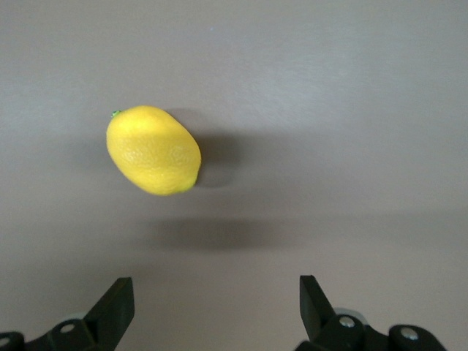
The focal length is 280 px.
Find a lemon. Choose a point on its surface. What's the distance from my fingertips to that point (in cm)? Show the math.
Where the fingertips would meet: at (217, 279), depth ≈ 16.4 cm
Lemon: at (151, 148), depth ≈ 19.5 cm
Forward = object depth − fingertip depth = 19.5 − 16.4 = 3.1 cm
Right of the fingertips ≈ -4.7 cm
Down from the fingertips ≈ -7.9 cm
Total distance = √(forward² + right² + down²) = √(3.1² + (-4.7)² + (-7.9)²) = 9.7 cm
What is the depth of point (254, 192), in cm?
24.2
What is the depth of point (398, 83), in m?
0.217
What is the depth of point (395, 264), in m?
0.247
